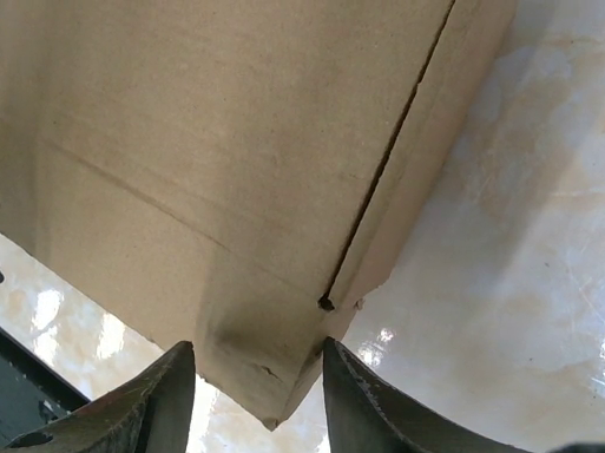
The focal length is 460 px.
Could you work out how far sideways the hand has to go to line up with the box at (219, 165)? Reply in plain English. Close to 1.2 cm to the left.
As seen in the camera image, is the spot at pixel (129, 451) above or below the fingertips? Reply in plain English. In the camera image, the spot at pixel (129, 451) is below the fingertips.
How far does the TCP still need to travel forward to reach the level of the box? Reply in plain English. 3.7 cm or so.
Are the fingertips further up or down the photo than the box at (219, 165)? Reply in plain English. In the photo, the fingertips appear further down.
